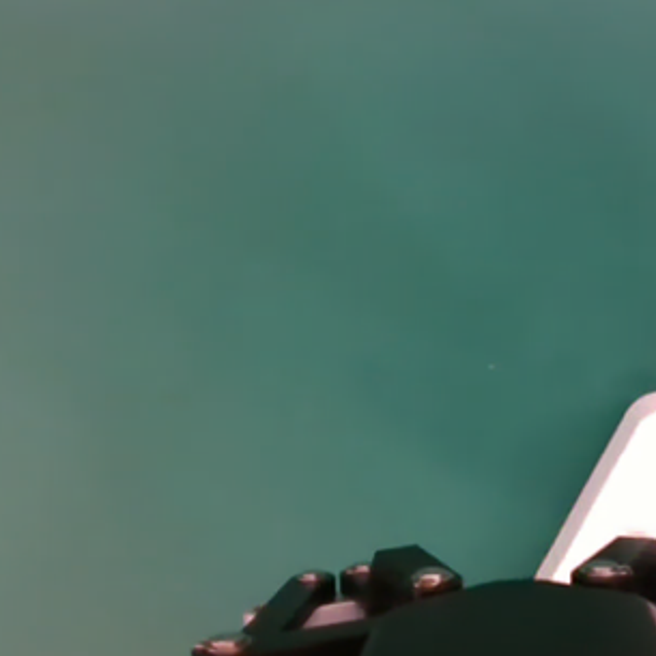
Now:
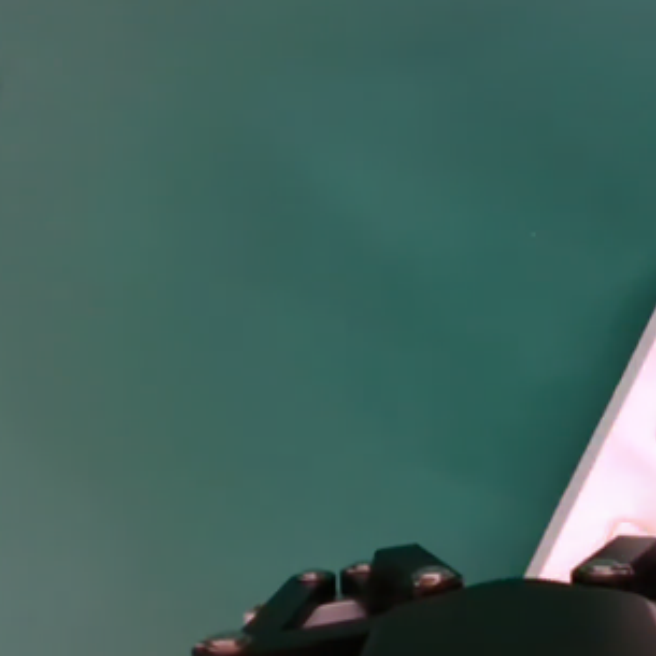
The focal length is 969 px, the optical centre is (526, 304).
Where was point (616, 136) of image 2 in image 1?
[574, 268]
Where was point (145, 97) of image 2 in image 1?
[99, 202]
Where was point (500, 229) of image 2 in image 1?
[452, 354]
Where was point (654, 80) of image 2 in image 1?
[617, 215]
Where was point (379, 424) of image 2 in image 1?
[318, 543]
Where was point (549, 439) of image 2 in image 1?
[490, 568]
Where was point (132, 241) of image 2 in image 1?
[78, 345]
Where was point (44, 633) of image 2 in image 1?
out of view
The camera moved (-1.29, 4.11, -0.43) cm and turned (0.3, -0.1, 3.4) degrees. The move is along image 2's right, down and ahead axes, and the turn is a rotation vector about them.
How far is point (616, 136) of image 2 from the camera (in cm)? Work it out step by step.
In image 1: (574, 268)
Lens distortion: small
Corrected for the turn = (574, 268) rotated by (-0.3, 0.1, -3.4) degrees = (574, 270)
Disparity in y = 270 - 136 = 134 px
Pixels from centre = 270 - 304 = -34 px
Depth = (focal length * move down - pixels from centre * move ahead) / disparity = (969 * 4.11 - (-34) * (-0.43)) / 134 = (3982.59 - 14.62) / 134 = 3967.97 / 134 = 29.6 cm
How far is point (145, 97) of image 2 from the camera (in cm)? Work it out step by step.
In image 1: (99, 202)
Lens distortion: small
Corrected for the turn = (99, 202) rotated by (-0.3, 0.1, -3.4) degrees = (96, 233)
Disparity in y = 233 - 97 = 136 px
Pixels from centre = 233 - 304 = -71 px
Depth = (focal length * move down - pixels from centre * move ahead) / disparity = (969 * 4.11 - (-71) * (-0.43)) / 136 = (3982.59 - 30.53) / 136 = 3952.06 / 136 = 29.1 cm
